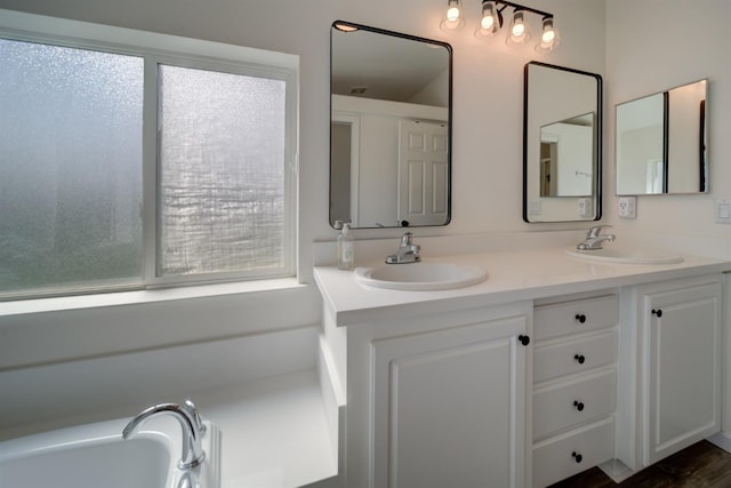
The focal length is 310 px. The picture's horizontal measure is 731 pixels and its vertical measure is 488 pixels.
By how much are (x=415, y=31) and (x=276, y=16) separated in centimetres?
63

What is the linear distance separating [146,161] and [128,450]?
1.03 meters

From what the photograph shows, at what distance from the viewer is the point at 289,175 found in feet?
4.88

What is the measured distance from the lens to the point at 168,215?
1331 millimetres

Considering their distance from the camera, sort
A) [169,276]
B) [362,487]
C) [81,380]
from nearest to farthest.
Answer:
1. [362,487]
2. [81,380]
3. [169,276]

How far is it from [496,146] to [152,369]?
1.84 m

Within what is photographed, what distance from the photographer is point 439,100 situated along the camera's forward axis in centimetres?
150

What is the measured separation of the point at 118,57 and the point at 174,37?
0.94ft

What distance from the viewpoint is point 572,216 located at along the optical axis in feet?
6.07

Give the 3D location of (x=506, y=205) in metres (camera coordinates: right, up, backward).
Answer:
(0.76, 0.21, -1.69)

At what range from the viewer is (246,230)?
1.44m

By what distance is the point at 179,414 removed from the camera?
2.52 ft

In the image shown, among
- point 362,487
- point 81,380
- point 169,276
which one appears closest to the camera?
point 362,487

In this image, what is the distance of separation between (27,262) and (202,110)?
2.87 feet

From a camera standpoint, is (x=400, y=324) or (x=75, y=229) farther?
(x=75, y=229)

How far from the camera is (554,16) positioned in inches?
68.9

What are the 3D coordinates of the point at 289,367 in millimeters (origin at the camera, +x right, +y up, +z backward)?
(-329, -534, -1357)

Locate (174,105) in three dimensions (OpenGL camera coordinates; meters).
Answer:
(-0.80, 0.58, -1.32)

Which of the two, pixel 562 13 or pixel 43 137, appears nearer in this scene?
pixel 43 137

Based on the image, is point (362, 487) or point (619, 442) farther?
point (619, 442)

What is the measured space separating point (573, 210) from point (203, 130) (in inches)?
79.2

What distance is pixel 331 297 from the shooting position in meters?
0.88

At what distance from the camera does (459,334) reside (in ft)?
3.02
